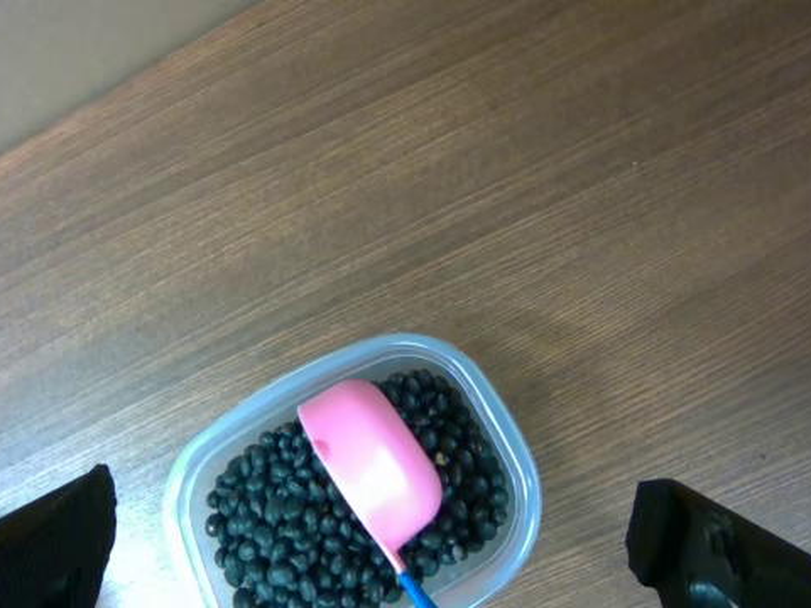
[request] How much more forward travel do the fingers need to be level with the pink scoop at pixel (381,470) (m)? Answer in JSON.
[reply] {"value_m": 0.096}
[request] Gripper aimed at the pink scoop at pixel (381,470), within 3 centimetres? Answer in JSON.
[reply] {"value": false}
